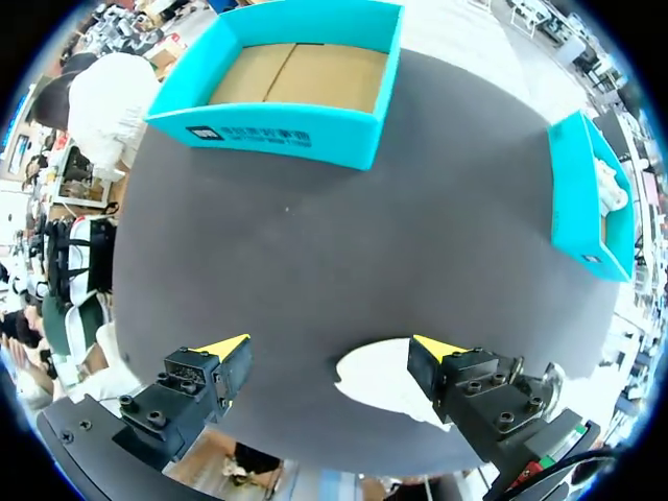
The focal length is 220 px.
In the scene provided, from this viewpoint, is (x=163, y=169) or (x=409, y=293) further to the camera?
(x=163, y=169)

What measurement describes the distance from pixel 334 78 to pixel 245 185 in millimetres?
255

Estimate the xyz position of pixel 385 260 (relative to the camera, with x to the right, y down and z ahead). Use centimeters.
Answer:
(7.9, 0.7, 31.9)

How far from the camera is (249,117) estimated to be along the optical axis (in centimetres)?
21.0

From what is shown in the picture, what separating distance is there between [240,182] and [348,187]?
17.9cm

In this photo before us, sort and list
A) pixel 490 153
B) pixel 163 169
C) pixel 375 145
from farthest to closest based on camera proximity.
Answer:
pixel 163 169 → pixel 490 153 → pixel 375 145

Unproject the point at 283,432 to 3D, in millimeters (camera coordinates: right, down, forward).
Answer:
(-103, 373, 347)

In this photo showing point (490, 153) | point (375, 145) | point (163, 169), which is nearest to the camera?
point (375, 145)

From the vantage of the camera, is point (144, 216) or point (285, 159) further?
point (144, 216)

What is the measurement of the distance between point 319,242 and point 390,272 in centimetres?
11.4

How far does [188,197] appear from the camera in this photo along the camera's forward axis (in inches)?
13.62

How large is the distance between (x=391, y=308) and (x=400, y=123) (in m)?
0.300

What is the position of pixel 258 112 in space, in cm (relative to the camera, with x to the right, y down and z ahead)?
(-8.1, -15.7, 19.5)

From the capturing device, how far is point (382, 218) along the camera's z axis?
1.039 feet

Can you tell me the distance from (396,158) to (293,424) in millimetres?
521

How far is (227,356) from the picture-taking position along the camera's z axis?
8.2cm

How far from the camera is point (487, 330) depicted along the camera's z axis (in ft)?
1.000

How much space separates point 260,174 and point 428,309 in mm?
344

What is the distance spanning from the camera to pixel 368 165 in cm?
29.7

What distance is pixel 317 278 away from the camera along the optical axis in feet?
1.077

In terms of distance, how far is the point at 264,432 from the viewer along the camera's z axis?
351mm

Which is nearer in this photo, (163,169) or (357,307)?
(357,307)

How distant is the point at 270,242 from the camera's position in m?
0.333
